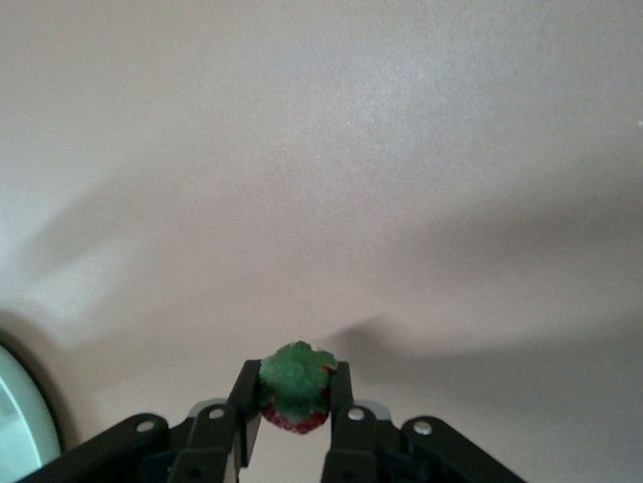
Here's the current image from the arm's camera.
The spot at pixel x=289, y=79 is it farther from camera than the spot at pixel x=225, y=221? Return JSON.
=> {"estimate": false}
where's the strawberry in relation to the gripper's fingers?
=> the strawberry is between the two black gripper fingers.
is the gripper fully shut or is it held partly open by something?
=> partly open, gripping something
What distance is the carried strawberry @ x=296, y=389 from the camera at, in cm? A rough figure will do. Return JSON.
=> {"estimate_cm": 14}
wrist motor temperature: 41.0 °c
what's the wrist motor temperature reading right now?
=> 41.0 °c
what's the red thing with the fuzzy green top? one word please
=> strawberry
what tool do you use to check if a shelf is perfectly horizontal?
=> a spirit level
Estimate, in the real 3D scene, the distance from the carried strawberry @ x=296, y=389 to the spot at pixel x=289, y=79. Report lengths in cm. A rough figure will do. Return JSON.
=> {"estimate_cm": 14}
